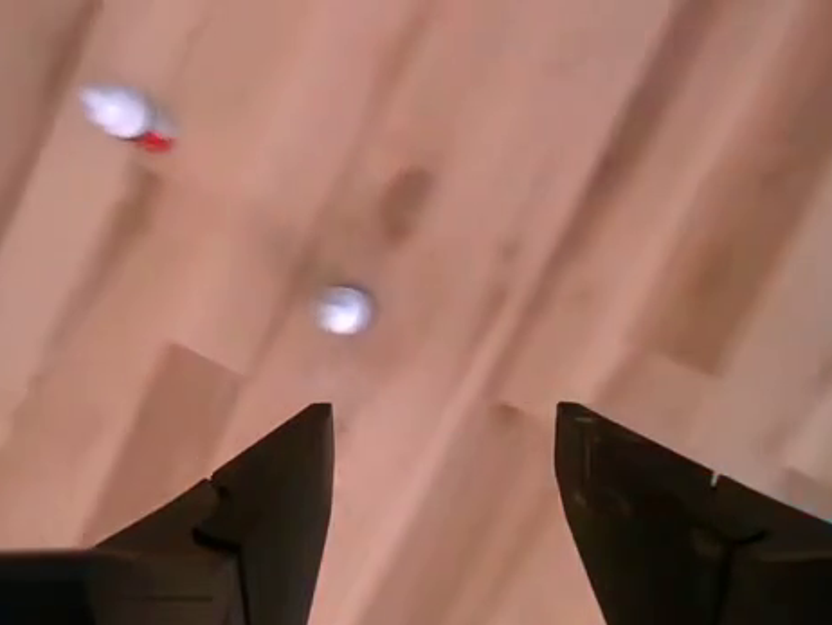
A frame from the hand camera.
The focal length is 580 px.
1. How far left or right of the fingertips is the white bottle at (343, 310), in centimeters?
2.9 cm left
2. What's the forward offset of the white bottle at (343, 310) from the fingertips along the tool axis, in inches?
4.1 in
